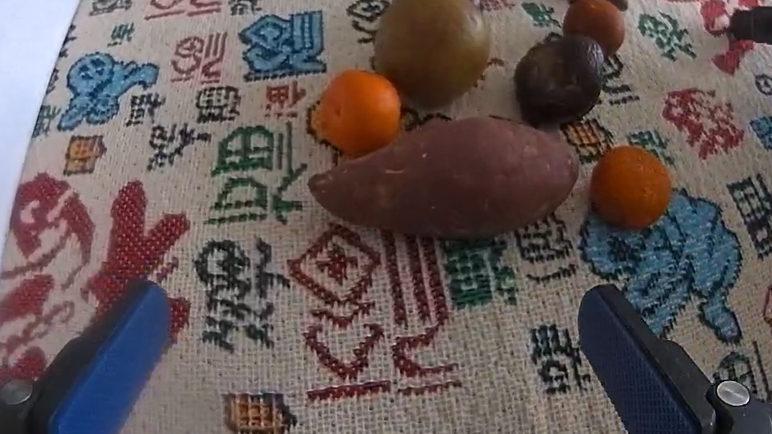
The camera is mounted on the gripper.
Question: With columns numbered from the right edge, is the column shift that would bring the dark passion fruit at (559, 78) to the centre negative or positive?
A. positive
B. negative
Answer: A

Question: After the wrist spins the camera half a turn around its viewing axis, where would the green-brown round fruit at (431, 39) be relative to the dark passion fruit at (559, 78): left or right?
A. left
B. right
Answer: B

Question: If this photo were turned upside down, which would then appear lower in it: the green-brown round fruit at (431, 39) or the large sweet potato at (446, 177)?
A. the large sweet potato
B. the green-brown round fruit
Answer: B

